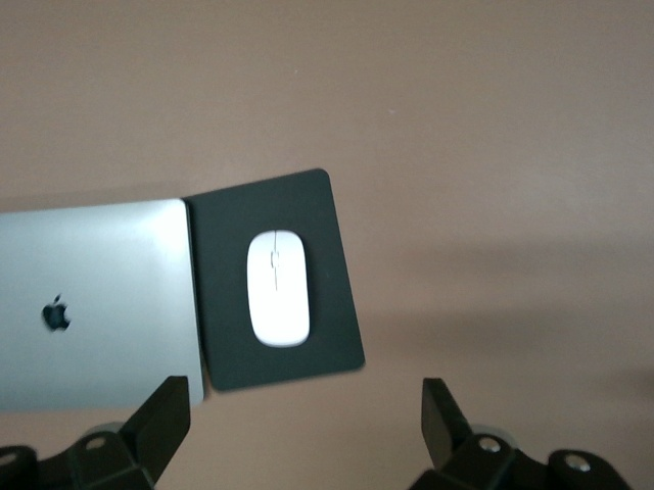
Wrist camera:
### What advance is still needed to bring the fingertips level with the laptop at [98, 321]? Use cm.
23.7 cm.

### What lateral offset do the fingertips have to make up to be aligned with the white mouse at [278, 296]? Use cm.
Left 4.0 cm.

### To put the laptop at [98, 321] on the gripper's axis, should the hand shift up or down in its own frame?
Down.

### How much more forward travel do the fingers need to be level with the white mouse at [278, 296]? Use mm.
220 mm.

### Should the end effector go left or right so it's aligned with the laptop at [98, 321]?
Left.

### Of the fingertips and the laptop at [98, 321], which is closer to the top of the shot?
The laptop at [98, 321].

